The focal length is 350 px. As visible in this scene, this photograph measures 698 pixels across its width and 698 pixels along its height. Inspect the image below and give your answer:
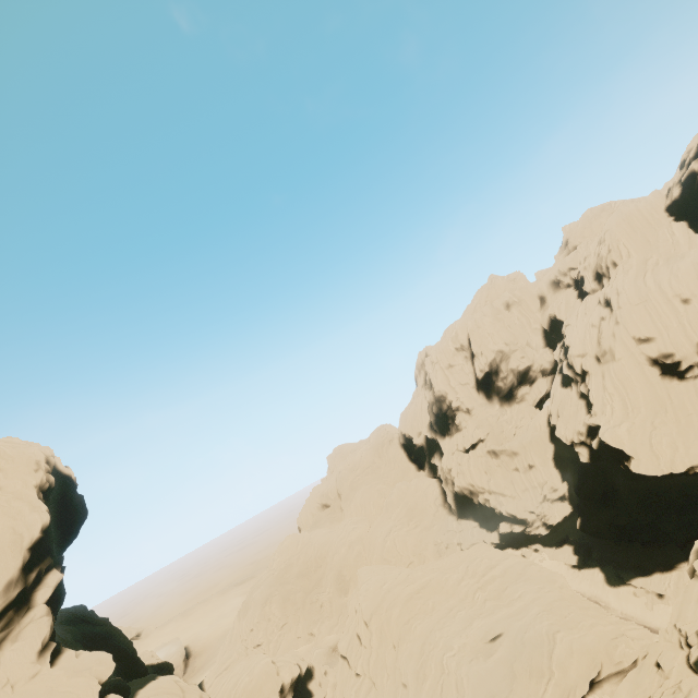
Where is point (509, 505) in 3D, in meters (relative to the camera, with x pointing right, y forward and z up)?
(26.62, 57.75, -25.90)

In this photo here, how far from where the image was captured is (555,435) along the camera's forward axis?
2240 inches

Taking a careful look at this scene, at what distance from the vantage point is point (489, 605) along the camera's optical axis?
38062 millimetres

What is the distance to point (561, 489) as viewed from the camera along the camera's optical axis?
177 ft

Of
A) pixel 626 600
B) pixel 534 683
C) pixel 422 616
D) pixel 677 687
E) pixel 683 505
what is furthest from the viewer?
pixel 626 600

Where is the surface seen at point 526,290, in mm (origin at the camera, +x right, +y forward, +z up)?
(37546, 73938, 12361)

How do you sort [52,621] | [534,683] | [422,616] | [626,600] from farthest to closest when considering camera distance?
[626,600], [422,616], [534,683], [52,621]

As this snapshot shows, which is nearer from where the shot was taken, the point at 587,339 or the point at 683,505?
the point at 683,505

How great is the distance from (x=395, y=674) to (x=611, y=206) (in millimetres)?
85562

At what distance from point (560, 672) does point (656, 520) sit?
23.3m

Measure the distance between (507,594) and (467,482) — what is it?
23307 mm

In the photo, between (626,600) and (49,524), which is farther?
(626,600)

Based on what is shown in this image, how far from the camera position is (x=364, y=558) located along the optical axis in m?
70.8

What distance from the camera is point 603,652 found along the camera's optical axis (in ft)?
105

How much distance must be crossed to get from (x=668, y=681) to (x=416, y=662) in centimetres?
2425

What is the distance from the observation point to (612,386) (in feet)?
145

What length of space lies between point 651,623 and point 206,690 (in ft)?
178

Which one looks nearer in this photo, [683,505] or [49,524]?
[49,524]

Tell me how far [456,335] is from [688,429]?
3506 cm

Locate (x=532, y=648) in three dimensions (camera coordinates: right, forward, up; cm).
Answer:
(1746, 3316, -2844)

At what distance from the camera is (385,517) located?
248ft

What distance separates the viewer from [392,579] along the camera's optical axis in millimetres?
44469

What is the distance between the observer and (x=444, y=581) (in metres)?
42.8
